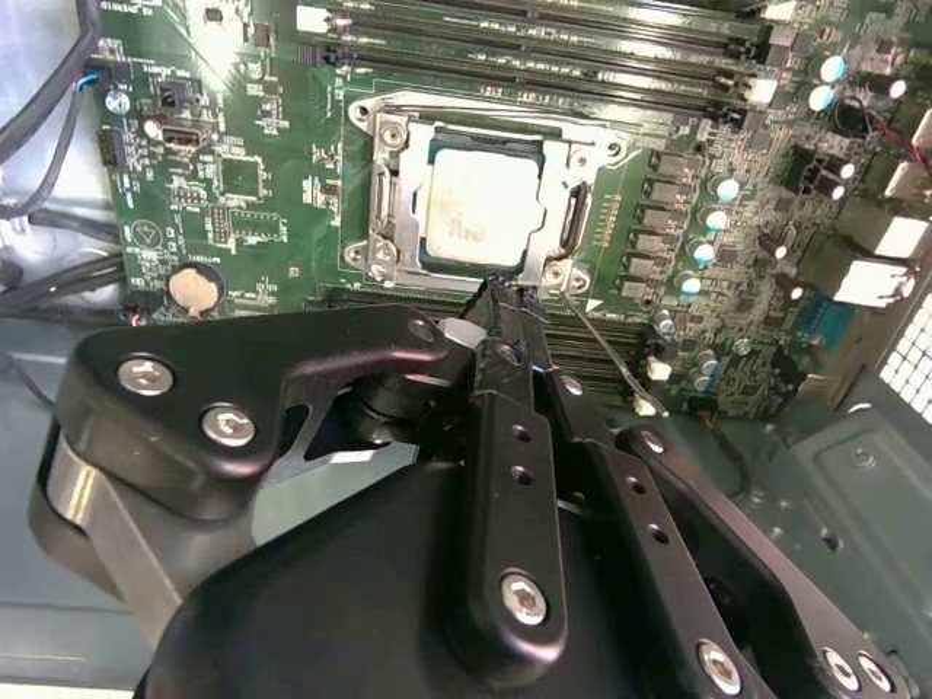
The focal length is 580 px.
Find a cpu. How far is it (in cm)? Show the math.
Pixel: (474, 211)
Edges: (426, 201), (542, 217)
Apparent span = √((542 − 426)² + (217 − 201)²) = 117 px
Actual span ≈ 4.5 cm
Distance from the camera = focal length × actual span ÷ apparent span = 580 × 4.5 ÷ 117 = 22.3 cm
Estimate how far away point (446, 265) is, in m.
0.235
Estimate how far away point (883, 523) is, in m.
0.191
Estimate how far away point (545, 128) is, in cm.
20.9
